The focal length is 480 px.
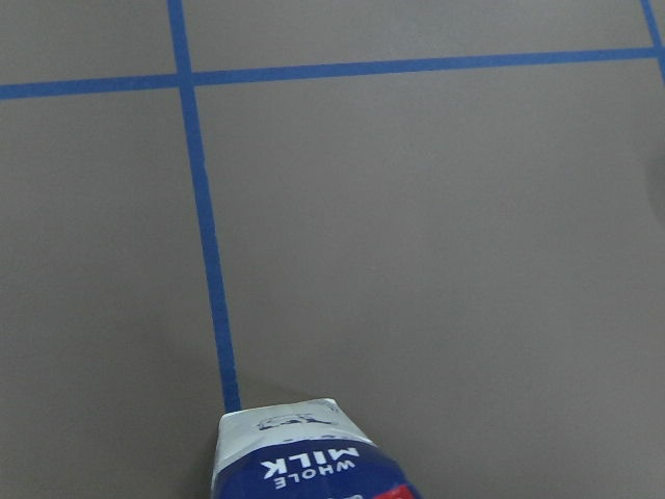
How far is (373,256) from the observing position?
1.119 ft

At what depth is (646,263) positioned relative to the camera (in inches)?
15.12

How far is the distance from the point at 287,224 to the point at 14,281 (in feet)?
0.564

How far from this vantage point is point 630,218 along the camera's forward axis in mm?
387

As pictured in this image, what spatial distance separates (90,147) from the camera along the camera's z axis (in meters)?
0.314

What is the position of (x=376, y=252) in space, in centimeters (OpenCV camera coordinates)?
(3.1, 0.0, 34.2)

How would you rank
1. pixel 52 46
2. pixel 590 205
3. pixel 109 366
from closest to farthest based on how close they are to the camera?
pixel 109 366 → pixel 52 46 → pixel 590 205

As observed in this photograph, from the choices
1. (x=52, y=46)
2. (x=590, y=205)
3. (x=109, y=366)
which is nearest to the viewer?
(x=109, y=366)

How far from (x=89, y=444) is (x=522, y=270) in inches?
12.35

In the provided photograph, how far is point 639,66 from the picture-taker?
0.412 metres

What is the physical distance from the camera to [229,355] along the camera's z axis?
312 mm

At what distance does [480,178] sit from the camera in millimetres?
367

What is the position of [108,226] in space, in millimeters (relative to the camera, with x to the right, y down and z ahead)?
(-144, -17, 309)

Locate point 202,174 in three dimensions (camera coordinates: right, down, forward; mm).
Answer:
(-88, -53, 326)

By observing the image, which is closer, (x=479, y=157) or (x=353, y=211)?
(x=353, y=211)

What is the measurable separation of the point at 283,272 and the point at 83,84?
181 mm

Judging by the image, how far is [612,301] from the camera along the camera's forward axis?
373mm

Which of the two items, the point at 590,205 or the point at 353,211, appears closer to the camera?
the point at 353,211

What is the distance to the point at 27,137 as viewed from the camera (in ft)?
1.008

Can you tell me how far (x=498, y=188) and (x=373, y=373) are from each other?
168mm

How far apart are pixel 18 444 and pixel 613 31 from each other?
53.7 centimetres

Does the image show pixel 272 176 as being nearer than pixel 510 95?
Yes

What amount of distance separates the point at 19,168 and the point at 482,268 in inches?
12.56
